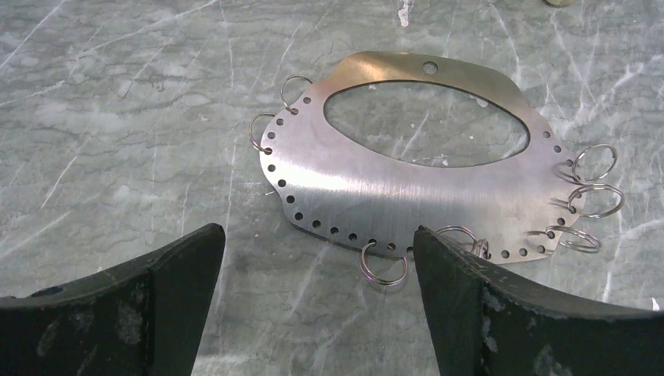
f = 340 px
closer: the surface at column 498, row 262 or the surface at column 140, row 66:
surface at column 498, row 262
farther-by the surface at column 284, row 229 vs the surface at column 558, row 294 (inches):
4
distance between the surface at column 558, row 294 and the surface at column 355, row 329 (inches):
4
